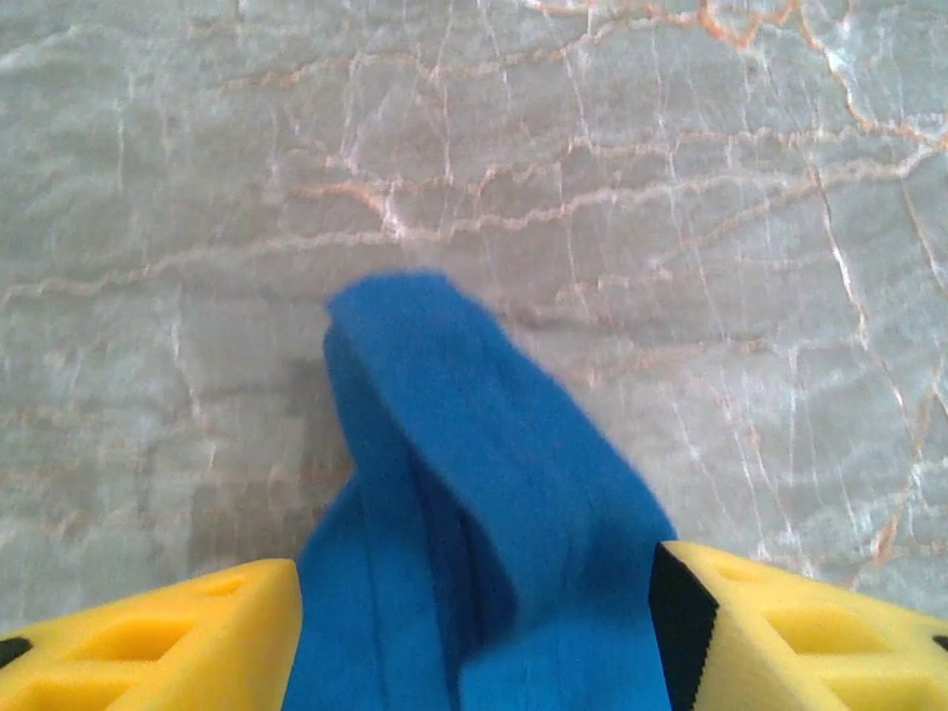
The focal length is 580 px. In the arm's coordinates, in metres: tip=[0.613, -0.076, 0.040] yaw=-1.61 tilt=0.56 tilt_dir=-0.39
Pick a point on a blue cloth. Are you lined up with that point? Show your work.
Blue cloth: pixel (476, 569)
Spot straight below the gripper: (460, 552)
Error right in the picture ≈ 0.003 m
Error up in the picture ≈ -0.003 m
Picture right, in the arm's axes = (cos(yaw), sin(yaw)) = (cos(-1.61), sin(-1.61)) = (-0.039, -0.999)
Picture up, in the arm's axes = (-sin(yaw), cos(yaw)) = (0.999, -0.039)
Move = error right × picture right + error up × picture up = 0.003 × (-0.039, -0.999) + (-0.003) × (0.999, -0.039) = (-0.003, -0.003) m
New position = tip + move = (0.613, -0.076) + (-0.003, -0.003) = (0.610, -0.079) m
Distance to move = √((-0.003)² + (-0.003)²) = 0.004 m
Lined up (within 0.02 m)? 0.004 < 0.02, so yes
